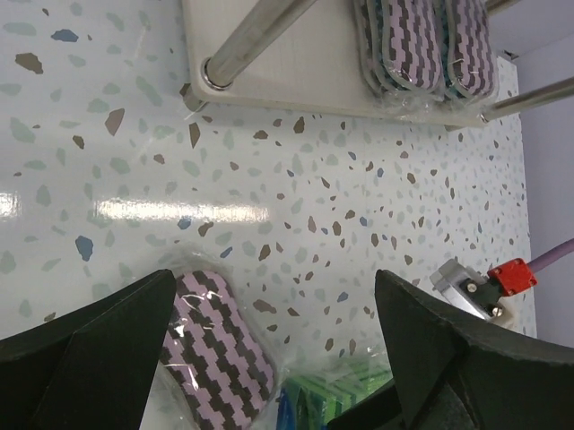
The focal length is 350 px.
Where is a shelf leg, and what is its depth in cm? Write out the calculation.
Position in the image: (252, 40)
Edge pixels: (241, 22), (266, 47)
Size in pixels = √((266 − 241)² + (47 − 22)²) = 35 px
True size ≈ 2.3 cm
Distance from the camera = focal length × true size / size in pixels = 350 × 2.3 / 35 = 23.0 cm
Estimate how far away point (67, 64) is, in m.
0.30
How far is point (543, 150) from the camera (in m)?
0.78
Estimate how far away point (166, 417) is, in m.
0.32
